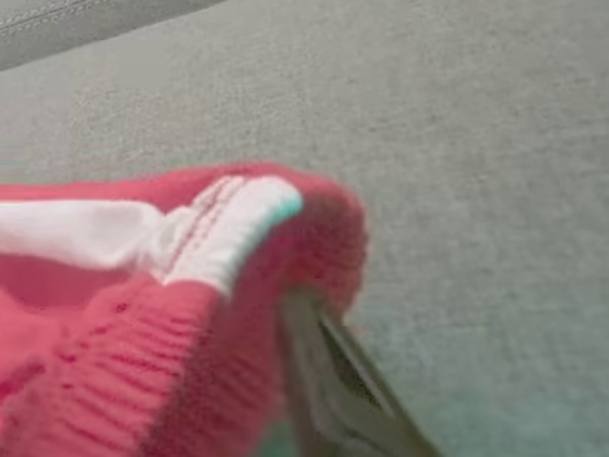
Operator: How far away from the viewer does the surface at x=310, y=319 sit (centimeters)? Number only.
Robot: 10.0
Operator: How far away from the viewer does the surface at x=428, y=52 sit (centimeters)? Number only.
Robot: 22.6
Operator: How far away from the viewer does the surface at x=32, y=51 sit (centimeters)? Number only.
Robot: 48.9
Operator: How far away from the viewer does the surface at x=512, y=299 sit (centimeters)? Number only.
Robot: 15.0
Operator: How far away from the viewer does the surface at x=463, y=280 sit (centimeters)? Number only.
Robot: 15.5
